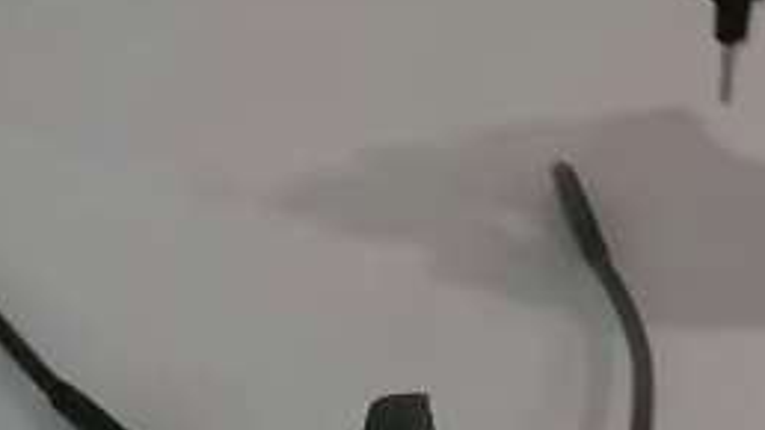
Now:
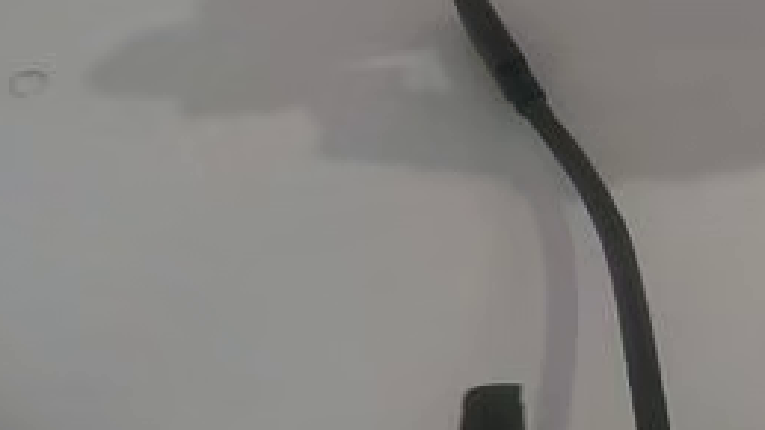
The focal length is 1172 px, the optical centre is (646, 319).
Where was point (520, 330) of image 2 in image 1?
[557, 427]
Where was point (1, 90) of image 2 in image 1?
[204, 198]
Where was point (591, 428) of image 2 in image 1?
out of view
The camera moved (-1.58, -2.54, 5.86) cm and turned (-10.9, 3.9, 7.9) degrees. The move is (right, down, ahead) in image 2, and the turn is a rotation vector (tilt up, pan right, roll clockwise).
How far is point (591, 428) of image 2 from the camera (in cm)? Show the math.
Match in image 1: out of view, so can't triangulate
Depth by eye ~ 18.9 cm
